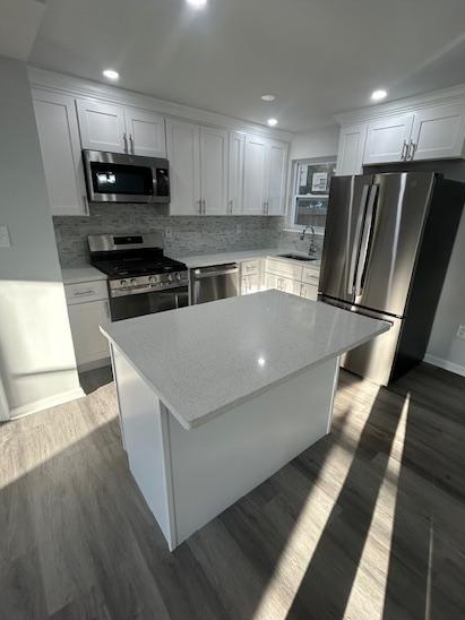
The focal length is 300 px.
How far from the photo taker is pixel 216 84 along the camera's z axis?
97.3 inches

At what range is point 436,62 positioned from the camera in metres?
1.90

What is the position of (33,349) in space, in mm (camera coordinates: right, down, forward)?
(-1468, 286, 2260)

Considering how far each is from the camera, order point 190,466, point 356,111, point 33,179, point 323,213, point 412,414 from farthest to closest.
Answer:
1. point 323,213
2. point 356,111
3. point 412,414
4. point 33,179
5. point 190,466

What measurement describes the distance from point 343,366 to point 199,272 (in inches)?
72.9

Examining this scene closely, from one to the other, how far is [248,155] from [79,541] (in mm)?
3909

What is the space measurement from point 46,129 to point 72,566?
296 cm

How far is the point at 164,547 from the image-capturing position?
1.44m

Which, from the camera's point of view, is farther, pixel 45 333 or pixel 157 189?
pixel 157 189

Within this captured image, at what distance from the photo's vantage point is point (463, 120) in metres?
2.25

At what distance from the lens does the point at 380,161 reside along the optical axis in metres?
2.80

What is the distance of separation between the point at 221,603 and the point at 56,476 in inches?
45.9

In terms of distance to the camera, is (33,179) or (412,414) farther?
(412,414)

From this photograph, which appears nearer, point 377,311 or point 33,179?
point 33,179

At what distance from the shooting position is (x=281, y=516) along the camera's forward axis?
5.18 feet

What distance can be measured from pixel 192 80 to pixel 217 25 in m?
0.85

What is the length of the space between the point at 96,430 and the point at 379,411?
7.14ft

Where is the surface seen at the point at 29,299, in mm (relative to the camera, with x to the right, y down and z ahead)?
(-1422, -78, 2147)

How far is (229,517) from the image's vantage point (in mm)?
1572

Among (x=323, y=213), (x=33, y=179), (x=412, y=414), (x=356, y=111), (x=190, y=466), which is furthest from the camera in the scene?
(x=323, y=213)

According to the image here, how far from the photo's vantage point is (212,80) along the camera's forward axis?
241cm

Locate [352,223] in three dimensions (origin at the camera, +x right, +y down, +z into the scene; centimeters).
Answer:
(112, -81, 270)

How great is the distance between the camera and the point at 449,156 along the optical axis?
2373mm
